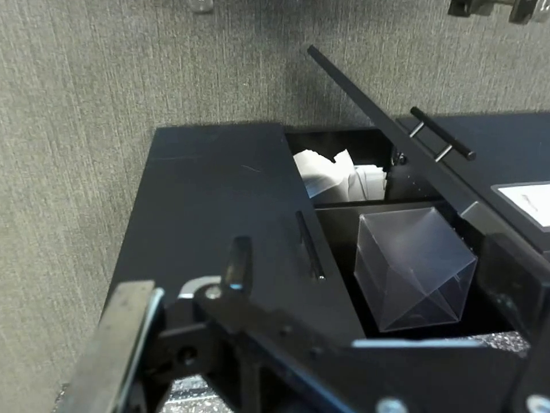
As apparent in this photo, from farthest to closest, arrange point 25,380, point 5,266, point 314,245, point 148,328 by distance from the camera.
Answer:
point 25,380 > point 5,266 > point 314,245 > point 148,328

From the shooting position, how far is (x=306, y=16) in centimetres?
108.1

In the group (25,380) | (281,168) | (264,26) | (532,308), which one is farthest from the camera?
(25,380)

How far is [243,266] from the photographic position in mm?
128

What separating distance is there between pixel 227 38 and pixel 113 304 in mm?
1086

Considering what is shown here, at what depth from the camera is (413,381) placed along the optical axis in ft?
0.259

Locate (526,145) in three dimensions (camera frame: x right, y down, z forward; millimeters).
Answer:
(610, -147, 996)

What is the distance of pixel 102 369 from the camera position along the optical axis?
3.33 inches

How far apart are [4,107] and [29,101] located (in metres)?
0.064

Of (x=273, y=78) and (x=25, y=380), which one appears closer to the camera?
(x=273, y=78)

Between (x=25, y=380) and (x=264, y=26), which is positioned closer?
(x=264, y=26)

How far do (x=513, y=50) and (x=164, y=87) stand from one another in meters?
0.986

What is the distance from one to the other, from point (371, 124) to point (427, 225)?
527 millimetres

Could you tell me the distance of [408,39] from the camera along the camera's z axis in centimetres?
113.5

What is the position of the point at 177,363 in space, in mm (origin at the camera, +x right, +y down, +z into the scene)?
(-26, 42, 115)

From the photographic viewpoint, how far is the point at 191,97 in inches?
45.45

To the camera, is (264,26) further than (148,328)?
Yes

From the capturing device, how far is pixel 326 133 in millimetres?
1125

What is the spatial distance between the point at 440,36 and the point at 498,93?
26.9 cm

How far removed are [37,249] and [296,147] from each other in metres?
0.861

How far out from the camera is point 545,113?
1243mm

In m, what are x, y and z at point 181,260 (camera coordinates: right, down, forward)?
(-0.136, 0.078, 0.620)

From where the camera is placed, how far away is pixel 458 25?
44.33 inches
